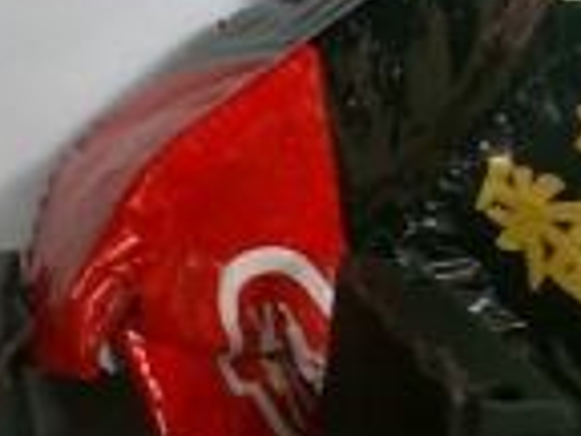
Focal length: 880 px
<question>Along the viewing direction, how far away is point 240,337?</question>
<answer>3.3 inches.</answer>
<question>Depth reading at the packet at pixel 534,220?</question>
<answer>4.6 inches.</answer>
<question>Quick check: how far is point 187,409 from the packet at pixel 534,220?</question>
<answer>2.2 inches.</answer>
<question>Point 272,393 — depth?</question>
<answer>3.4 inches.</answer>
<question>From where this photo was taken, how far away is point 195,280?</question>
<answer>3.3 inches.</answer>
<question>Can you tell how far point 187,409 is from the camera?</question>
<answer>3.1 inches.</answer>
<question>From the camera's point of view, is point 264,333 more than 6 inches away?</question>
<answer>Nope.</answer>
